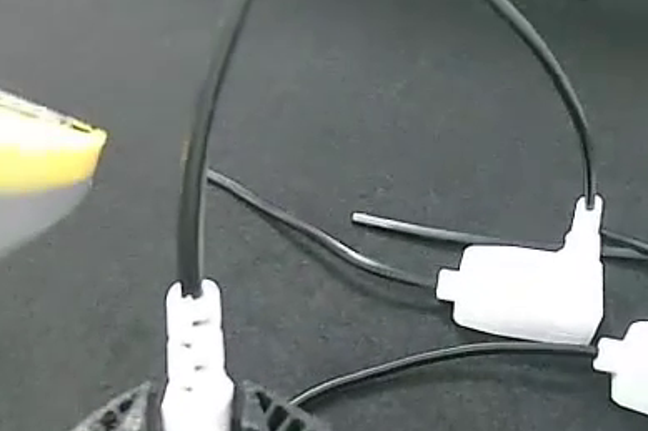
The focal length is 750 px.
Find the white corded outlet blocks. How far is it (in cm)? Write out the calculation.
Location: (527, 292)
Endpoints: (440, 270), (602, 270)
Size in pixels = 602 − 440 = 162 px
True size ≈ 5.6 cm
Distance = focal length × true size / size in pixels = 750 × 5.6 / 162 = 25.9 cm
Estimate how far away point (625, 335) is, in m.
0.274
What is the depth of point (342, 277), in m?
0.304
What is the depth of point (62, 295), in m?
0.310
